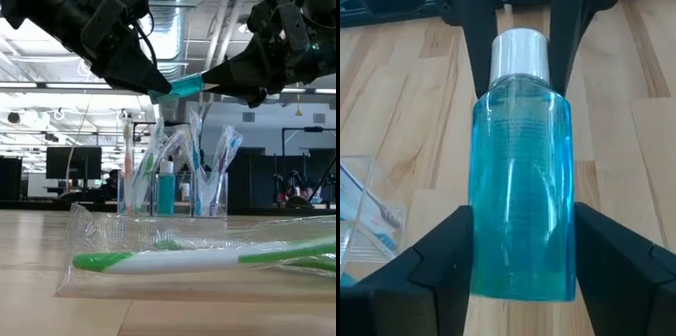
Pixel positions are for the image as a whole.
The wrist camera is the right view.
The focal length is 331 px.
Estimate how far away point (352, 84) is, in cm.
45.5
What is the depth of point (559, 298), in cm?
9.4
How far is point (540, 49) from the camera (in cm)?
11.8
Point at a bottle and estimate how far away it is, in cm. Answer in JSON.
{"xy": [521, 189], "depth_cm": 9.8}
